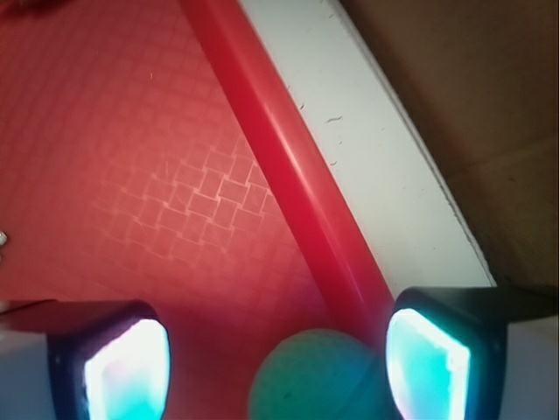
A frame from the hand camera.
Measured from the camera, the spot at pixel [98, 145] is 11.3 centimeters away.
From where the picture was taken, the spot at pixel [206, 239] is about 11.0 centimeters away.
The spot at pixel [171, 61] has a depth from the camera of 11.9 centimeters.
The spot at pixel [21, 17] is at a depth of 11.9 centimeters.
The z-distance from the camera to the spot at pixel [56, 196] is 11.0 centimeters.
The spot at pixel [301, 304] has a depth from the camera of 10.8 centimeters.
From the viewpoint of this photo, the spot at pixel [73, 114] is 11.4 centimeters away.
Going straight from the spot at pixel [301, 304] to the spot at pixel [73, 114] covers 12.0 centimeters.
